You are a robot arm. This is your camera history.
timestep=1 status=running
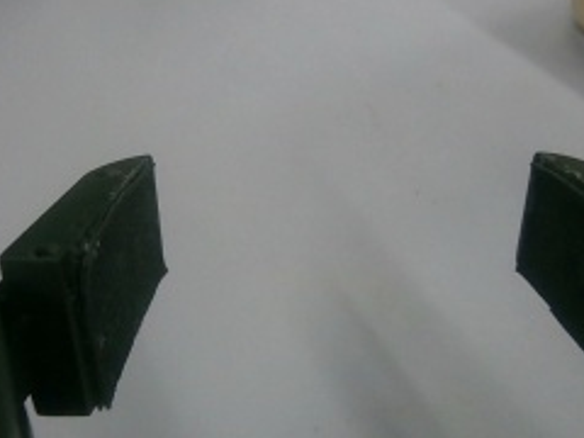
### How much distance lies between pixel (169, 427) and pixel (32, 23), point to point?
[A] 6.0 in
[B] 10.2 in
B

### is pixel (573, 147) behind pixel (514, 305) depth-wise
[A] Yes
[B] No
A

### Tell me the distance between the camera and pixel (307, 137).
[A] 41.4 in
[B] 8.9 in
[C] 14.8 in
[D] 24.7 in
B

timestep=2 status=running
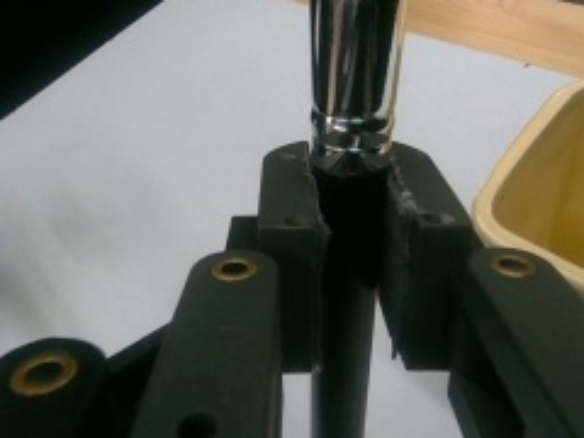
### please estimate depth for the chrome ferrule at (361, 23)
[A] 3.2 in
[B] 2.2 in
A

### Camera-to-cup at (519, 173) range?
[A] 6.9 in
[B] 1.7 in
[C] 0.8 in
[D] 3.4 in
A

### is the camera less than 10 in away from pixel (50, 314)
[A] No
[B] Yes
A

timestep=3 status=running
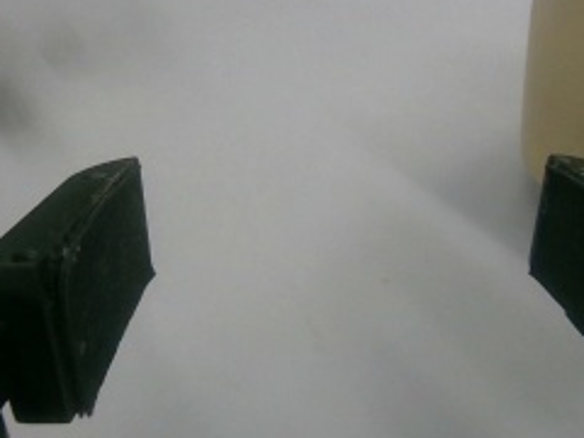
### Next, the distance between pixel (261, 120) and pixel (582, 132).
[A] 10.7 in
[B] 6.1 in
B

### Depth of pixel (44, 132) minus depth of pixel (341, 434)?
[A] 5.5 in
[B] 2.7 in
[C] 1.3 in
A

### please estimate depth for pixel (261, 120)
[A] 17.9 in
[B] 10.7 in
B

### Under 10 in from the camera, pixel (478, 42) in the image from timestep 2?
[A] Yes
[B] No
B

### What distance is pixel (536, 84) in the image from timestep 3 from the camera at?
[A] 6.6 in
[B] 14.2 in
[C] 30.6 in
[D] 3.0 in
A

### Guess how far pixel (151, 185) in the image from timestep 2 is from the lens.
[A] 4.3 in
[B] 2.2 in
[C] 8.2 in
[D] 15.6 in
D

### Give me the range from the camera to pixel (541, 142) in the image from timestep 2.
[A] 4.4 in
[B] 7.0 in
B

